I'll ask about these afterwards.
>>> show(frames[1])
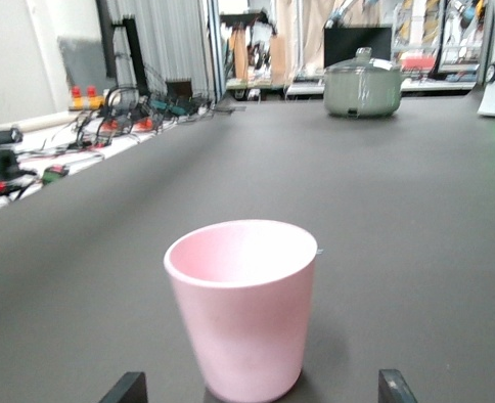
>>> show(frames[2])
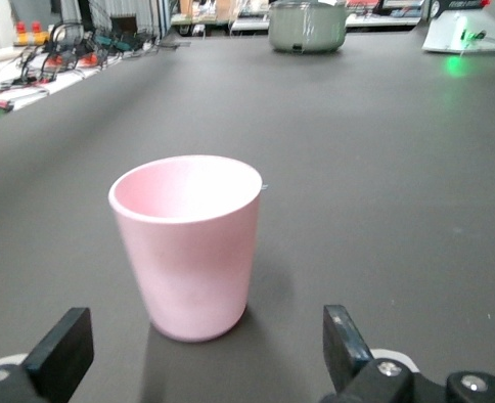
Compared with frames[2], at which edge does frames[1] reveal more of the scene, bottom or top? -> top
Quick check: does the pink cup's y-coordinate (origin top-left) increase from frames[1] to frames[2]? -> no
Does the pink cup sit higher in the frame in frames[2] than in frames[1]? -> yes
